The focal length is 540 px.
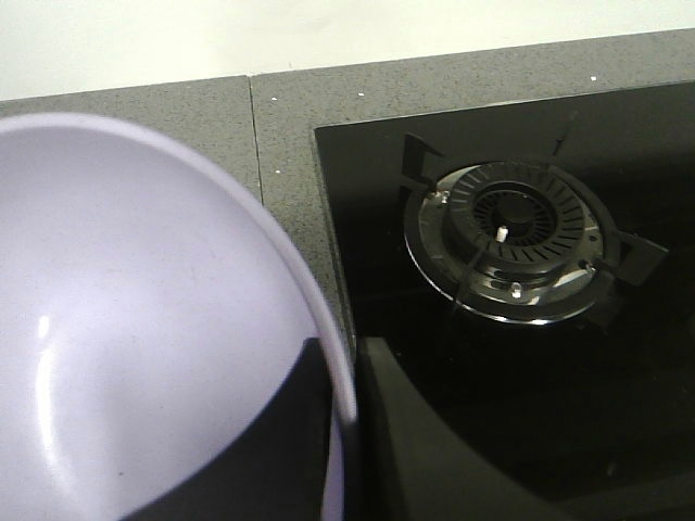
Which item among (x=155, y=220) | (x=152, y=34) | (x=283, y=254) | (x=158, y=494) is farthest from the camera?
(x=152, y=34)

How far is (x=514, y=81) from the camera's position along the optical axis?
1.986 feet

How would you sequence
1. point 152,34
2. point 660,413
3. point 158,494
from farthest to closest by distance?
point 152,34, point 660,413, point 158,494

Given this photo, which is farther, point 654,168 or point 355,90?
point 355,90

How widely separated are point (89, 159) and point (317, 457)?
5.29 inches

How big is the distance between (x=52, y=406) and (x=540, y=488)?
0.293m

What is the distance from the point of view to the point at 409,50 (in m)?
0.631

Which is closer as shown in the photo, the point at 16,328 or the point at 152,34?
the point at 16,328

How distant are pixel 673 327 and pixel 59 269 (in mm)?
418

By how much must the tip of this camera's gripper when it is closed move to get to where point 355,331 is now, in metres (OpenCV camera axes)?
(0.006, 0.035, 0.293)

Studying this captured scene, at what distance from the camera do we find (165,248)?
0.584 ft

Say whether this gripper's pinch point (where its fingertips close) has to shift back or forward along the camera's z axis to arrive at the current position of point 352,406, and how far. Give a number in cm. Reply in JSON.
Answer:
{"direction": "back", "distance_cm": 2.0}

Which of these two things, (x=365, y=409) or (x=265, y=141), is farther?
(x=265, y=141)

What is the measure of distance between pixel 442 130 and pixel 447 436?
19.73 inches

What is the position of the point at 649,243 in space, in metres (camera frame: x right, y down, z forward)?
(0.215, -0.003, 0.385)

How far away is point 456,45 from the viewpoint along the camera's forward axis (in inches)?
25.02

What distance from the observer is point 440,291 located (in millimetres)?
431

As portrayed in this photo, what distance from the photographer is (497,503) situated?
0.061 m

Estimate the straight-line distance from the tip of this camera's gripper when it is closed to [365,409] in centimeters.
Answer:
2.8

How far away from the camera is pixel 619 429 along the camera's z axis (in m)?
0.365

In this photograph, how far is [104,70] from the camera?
58.8cm

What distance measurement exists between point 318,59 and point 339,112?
0.089 m

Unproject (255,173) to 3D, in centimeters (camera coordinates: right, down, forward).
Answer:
(-9.0, -7.2, 52.2)

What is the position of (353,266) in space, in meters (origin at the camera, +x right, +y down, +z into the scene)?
(0.005, 0.016, 0.451)

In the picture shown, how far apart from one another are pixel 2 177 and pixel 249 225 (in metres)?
0.077

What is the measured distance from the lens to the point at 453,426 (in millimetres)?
368

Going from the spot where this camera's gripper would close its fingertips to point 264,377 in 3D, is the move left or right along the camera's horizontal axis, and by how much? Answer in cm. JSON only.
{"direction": "left", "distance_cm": 2.5}
